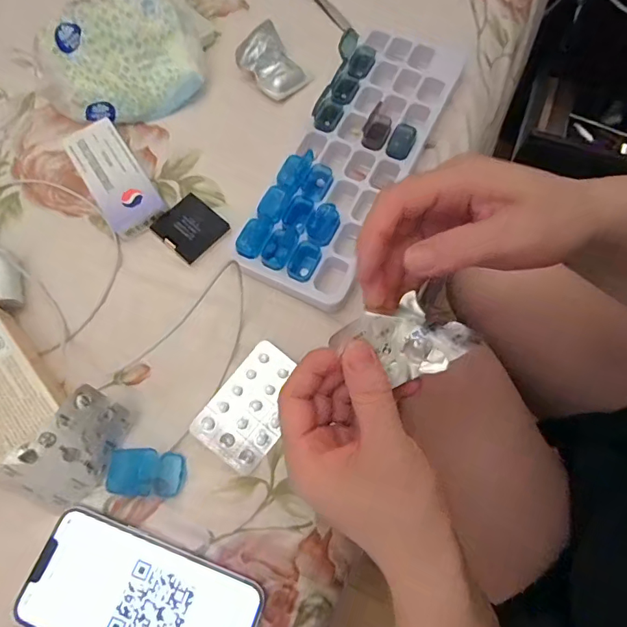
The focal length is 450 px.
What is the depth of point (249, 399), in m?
0.325
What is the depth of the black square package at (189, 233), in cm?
37.7
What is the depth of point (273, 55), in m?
0.426
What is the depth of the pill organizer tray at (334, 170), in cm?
38.9
